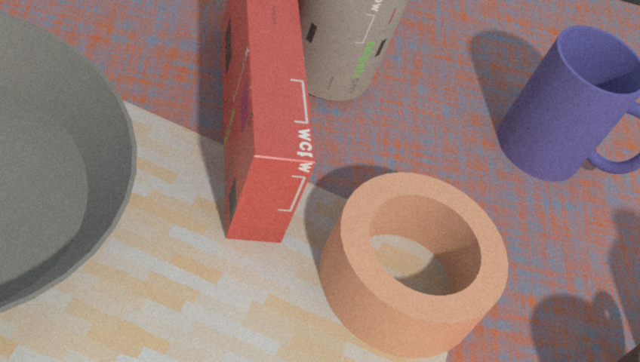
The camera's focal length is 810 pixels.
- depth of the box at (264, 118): 485 mm
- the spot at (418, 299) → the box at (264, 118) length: 143 mm
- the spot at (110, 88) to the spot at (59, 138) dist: 52 mm
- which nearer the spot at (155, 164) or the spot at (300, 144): the spot at (300, 144)
